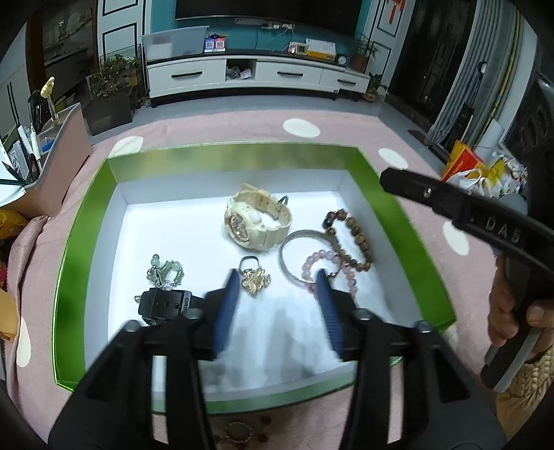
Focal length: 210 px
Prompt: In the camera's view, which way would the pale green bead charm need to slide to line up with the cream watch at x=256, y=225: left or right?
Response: Right.

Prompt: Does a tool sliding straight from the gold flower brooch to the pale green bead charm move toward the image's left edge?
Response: Yes.

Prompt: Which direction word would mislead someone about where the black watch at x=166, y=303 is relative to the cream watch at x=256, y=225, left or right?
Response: Right.

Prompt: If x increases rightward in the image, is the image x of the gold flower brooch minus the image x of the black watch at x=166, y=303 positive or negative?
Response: Positive.

